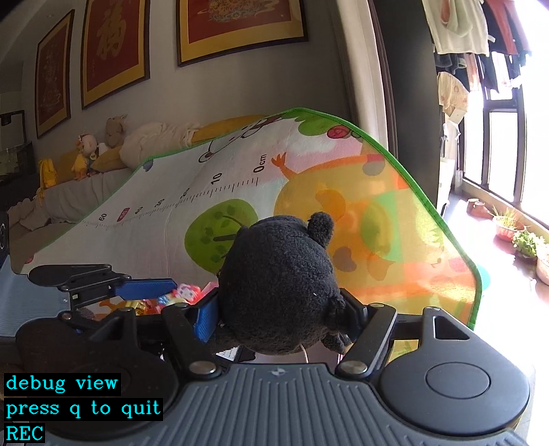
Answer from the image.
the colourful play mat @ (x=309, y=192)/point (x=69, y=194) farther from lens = point (x=69, y=194)
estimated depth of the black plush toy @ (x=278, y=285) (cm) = 11
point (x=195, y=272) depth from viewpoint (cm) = 46
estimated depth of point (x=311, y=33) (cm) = 93
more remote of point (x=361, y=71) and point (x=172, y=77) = point (x=172, y=77)
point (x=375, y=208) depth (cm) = 37
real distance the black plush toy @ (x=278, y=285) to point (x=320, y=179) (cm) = 31
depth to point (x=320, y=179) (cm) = 39
